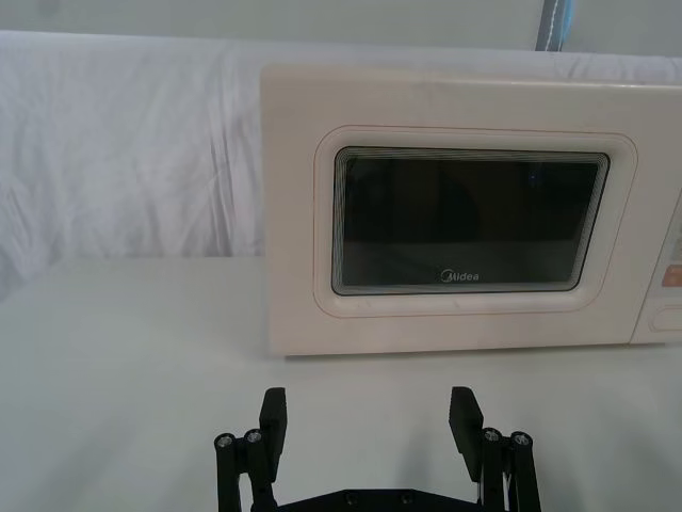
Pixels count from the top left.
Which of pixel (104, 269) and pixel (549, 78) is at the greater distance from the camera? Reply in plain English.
Depth comparison of pixel (104, 269) and pixel (549, 78): the farther is pixel (104, 269).
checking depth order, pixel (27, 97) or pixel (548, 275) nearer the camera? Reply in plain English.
Comparing pixel (27, 97) and pixel (548, 275), the smaller distance from the camera belongs to pixel (548, 275).
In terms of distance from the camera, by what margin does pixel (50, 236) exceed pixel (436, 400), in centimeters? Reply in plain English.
With pixel (436, 400) set to zero depth, pixel (50, 236) sits at 29.7 centimetres.
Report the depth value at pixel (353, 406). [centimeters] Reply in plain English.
From where the picture was taken, pixel (353, 406) is about 33.7 centimetres away.
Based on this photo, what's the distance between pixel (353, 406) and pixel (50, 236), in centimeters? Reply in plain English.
The distance from pixel (353, 406) to pixel (50, 236) is 57.1 centimetres.
